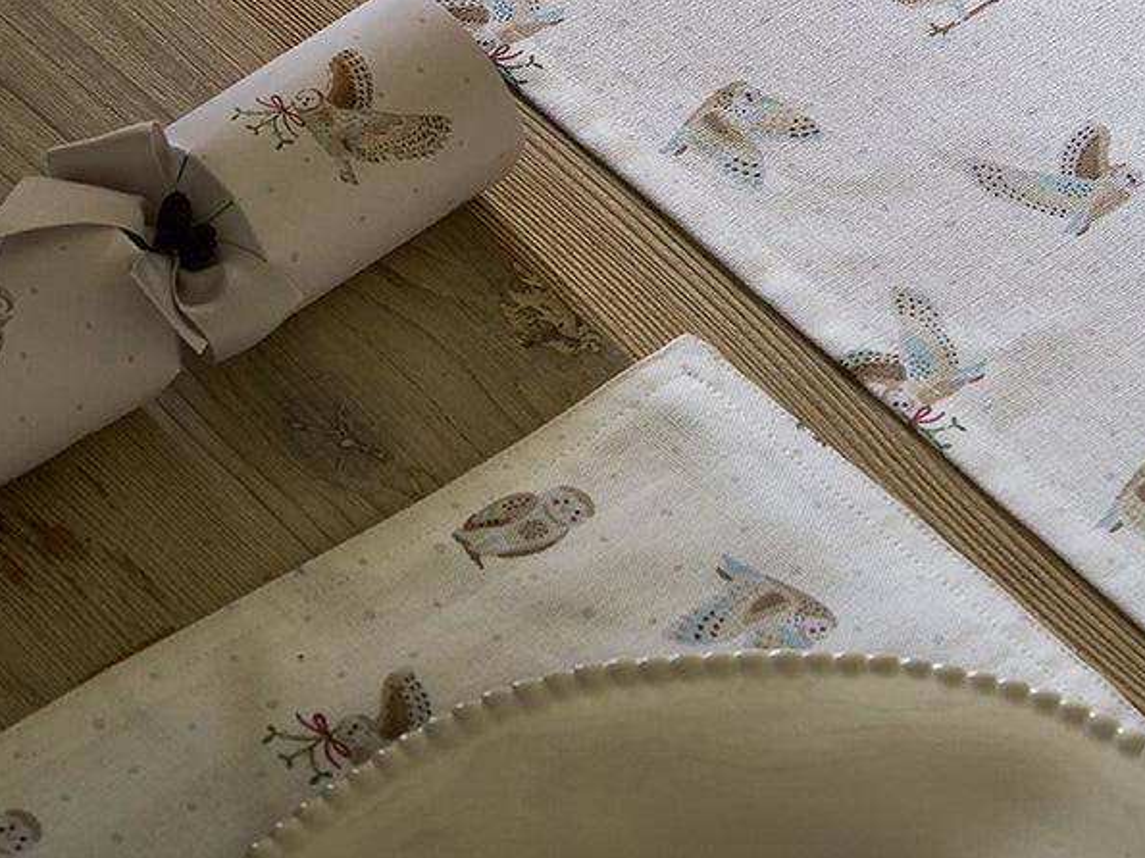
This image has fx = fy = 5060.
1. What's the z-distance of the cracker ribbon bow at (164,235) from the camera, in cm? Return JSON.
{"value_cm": 89.4}
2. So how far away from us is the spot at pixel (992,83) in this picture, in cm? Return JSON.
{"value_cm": 97.1}
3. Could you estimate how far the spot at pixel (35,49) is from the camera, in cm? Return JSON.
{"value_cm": 95.1}
